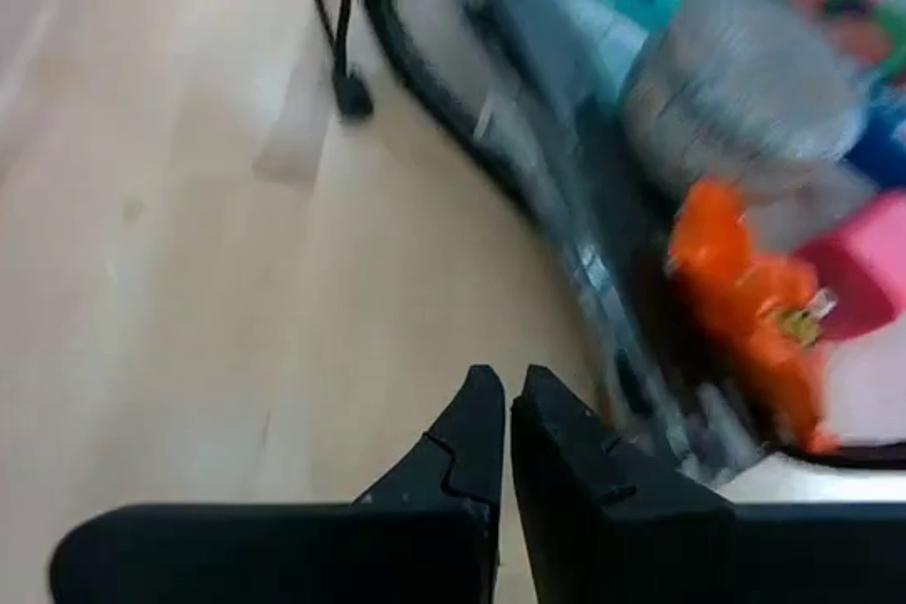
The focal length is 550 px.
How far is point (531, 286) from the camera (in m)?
0.170
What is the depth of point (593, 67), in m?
0.179
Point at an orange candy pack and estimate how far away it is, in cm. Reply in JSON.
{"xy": [747, 287], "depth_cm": 13.4}
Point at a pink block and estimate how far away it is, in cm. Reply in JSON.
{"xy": [886, 254], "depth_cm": 16.2}
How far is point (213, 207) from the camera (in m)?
0.157
